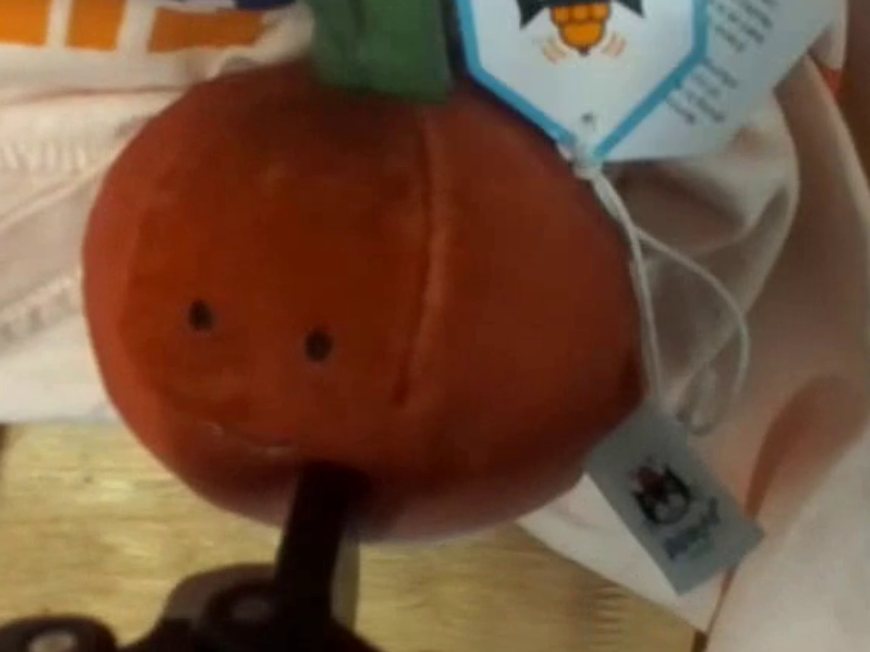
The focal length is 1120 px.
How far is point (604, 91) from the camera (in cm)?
15.2
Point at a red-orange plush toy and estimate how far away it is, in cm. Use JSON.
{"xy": [360, 300], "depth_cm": 14.4}
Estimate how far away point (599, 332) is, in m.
0.16
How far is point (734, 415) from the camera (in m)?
0.20
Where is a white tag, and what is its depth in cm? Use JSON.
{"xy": [667, 495], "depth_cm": 17.5}
